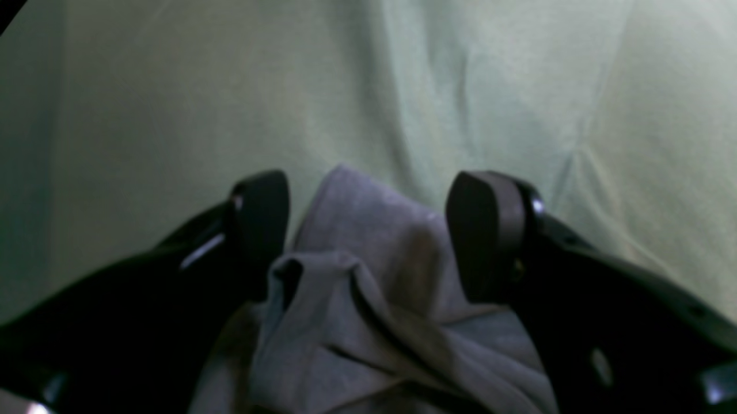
How far is the spot at x=308, y=253 from where the picture was taken? [inches]
=> about 5.4 inches
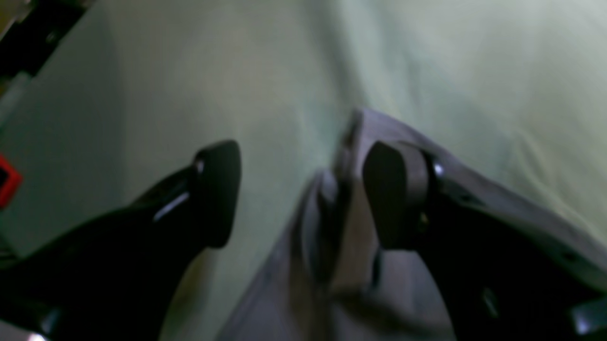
How far is the spot at x=173, y=315 from where the picture was taken? [inches]
=> about 6.3 inches
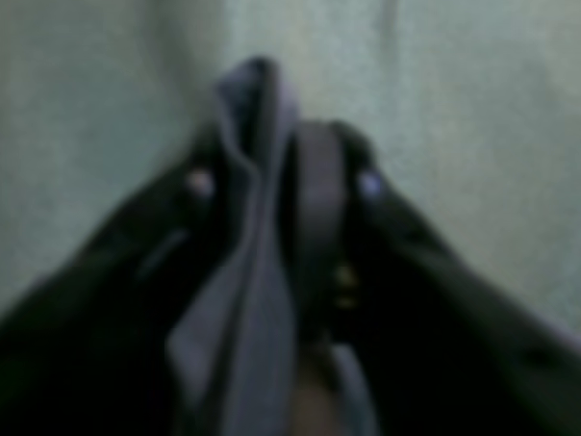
How far is the spot at x=427, y=108 from where the picture was taken? [inches]
=> about 5.1 inches
